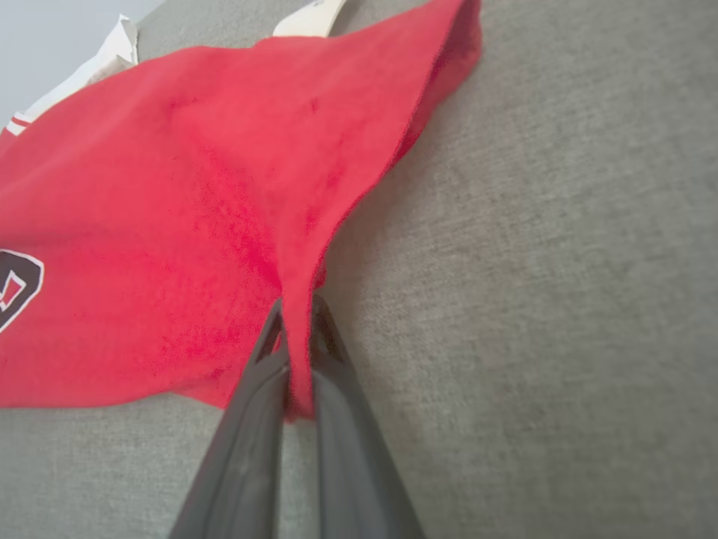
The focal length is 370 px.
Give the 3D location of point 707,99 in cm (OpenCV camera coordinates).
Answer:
(7.2, -3.5, 8.3)

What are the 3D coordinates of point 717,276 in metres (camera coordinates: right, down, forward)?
(0.068, 0.001, 0.075)

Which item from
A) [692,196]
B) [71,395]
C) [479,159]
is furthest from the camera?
[71,395]

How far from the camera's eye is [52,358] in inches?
5.12

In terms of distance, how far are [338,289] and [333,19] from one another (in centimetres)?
10.7

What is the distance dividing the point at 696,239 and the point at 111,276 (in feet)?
0.559

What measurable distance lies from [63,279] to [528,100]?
17.9 centimetres

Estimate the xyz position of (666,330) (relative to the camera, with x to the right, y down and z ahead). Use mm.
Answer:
(59, 12, 75)

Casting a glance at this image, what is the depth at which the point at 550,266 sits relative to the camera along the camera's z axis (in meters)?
0.087

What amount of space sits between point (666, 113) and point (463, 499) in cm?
9.4

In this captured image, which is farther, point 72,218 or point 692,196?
point 72,218

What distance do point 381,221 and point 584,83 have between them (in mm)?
57

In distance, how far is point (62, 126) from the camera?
0.155 m

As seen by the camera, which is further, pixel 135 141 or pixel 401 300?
pixel 135 141

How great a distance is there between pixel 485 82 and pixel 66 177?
153 mm

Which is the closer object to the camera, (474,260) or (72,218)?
(474,260)

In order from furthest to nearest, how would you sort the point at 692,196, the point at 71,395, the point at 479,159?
the point at 71,395, the point at 479,159, the point at 692,196

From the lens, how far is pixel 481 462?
79 millimetres

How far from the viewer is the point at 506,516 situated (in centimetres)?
7.2

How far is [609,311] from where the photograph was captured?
8.0 centimetres

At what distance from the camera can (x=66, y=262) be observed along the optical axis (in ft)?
0.458

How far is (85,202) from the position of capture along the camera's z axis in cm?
13.0

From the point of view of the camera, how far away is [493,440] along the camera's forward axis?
79mm
